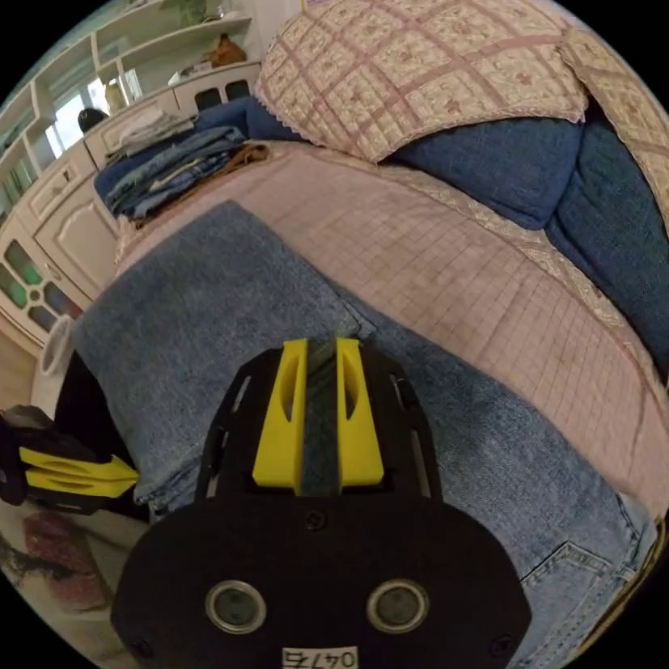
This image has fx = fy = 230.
- How far is the spot at pixel (511,211) from me, looking through this camera (centimetres)? Roughly is fine. Reply in plain English.
- The depth of the spot at pixel (511,211) is 32 centimeters.
- Of the two, the spot at pixel (409,160) and the spot at pixel (322,258), which is closest to the camera? Reply in plain English.
- Comparing the spot at pixel (409,160) and the spot at pixel (322,258), the smaller distance from the camera belongs to the spot at pixel (322,258).
- The spot at pixel (310,141) vs the spot at pixel (261,319): how much deeper into the scene is the first (centimetres)? Roughly is fine. Reply in plain English.
- The offset in depth of the spot at pixel (310,141) relative to the spot at pixel (261,319) is 32 centimeters.
- How far is the spot at pixel (296,145) from me, looking through this camera (centimetres)? Roughly is fine. Reply in plain English.
- The spot at pixel (296,145) has a depth from the camera of 57 centimeters.
- Would you say the spot at pixel (263,277) lies more than 20 centimeters from where the camera is? (Y/N)
- Y.
- Estimate the real-world distance between the spot at pixel (511,211) and the spot at pixel (296,145). [centimetres] Roughly is fine. Reply in plain English.
- A straight line from the spot at pixel (511,211) to the spot at pixel (296,145) would be 63 centimeters long.
